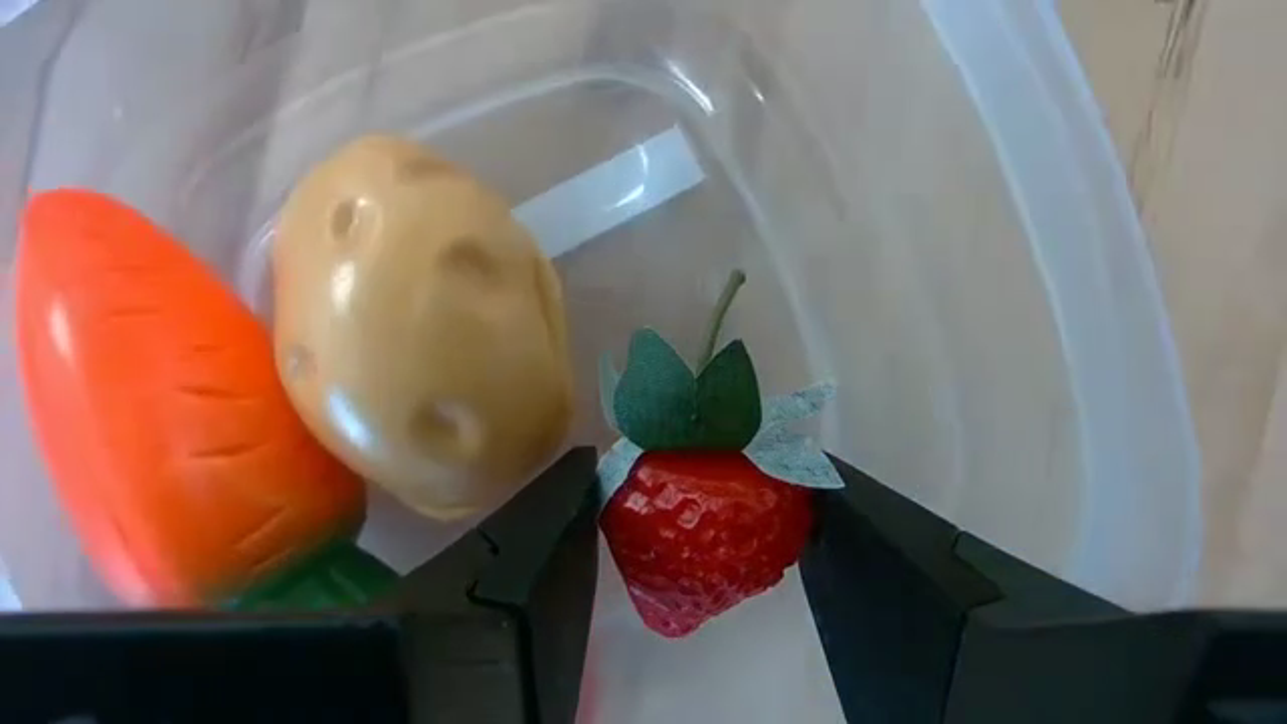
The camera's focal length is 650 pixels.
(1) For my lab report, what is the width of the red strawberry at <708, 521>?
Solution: Approx. 0.025m
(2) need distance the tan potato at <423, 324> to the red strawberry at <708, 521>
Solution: Approx. 0.046m
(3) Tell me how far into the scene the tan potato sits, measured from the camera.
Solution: Approx. 0.088m
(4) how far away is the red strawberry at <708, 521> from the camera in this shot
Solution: Approx. 0.086m
